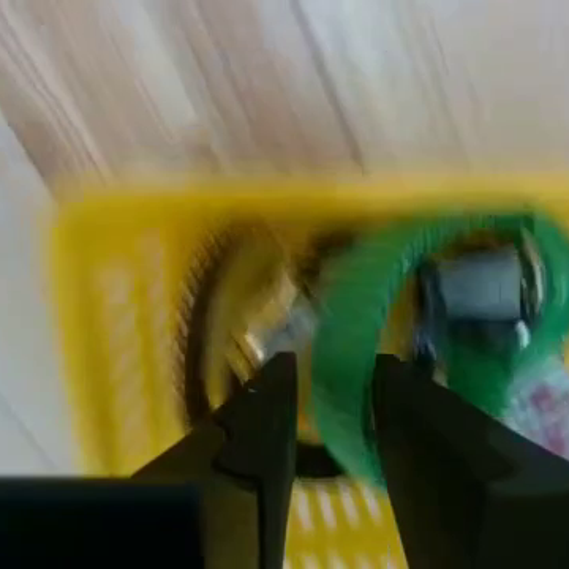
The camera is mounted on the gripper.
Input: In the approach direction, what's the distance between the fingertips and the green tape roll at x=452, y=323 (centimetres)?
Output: 1.7 centimetres forward.
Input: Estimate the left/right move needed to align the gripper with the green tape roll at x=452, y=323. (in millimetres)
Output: Approximately 29 millimetres right.
